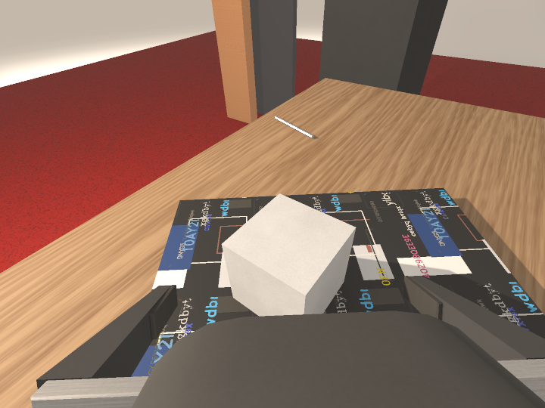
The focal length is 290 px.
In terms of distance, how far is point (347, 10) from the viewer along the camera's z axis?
4.119 feet

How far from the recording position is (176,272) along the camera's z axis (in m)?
0.182

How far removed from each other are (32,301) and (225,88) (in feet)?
7.927

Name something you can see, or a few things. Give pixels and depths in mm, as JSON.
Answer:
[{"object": "block", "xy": [288, 259], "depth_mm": 129}]

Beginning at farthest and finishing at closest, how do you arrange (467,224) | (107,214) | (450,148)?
(450,148) → (107,214) → (467,224)

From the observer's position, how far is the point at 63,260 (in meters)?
0.204

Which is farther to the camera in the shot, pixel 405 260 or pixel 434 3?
pixel 434 3

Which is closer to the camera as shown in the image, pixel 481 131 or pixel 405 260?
pixel 405 260

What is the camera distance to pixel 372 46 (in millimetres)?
1275

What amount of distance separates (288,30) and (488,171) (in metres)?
2.097

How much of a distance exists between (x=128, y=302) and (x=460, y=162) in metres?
0.306

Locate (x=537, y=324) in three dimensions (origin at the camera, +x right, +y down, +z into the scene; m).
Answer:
(0.137, 0.062, 0.150)

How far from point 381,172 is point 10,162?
105.56 inches

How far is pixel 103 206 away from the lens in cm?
167.6

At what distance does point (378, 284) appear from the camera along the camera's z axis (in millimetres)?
171

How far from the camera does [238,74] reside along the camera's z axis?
86.95 inches

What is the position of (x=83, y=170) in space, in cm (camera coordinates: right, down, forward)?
(-127.9, -22.8, 197.0)

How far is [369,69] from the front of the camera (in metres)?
1.332
